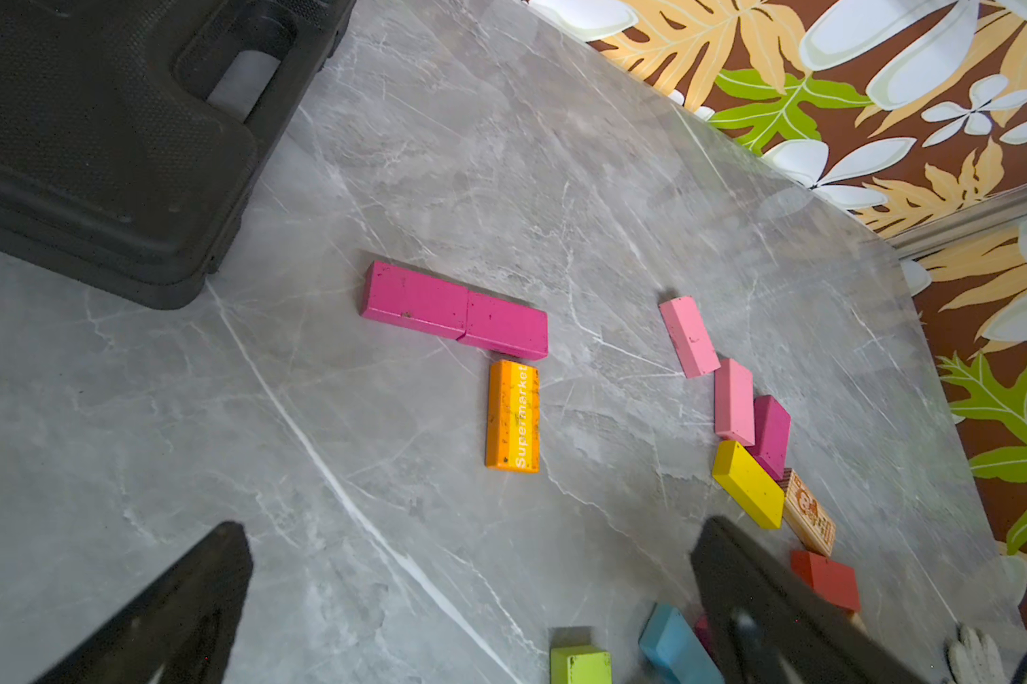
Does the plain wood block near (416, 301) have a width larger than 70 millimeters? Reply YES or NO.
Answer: NO.
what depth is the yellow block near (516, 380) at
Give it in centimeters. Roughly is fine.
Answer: 27
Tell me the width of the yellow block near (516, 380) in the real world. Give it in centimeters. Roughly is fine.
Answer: 3
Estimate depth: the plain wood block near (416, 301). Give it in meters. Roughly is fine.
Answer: 0.26
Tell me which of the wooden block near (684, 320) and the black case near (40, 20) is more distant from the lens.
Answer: wooden block
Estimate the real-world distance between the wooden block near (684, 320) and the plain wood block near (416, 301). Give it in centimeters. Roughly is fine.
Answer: 23
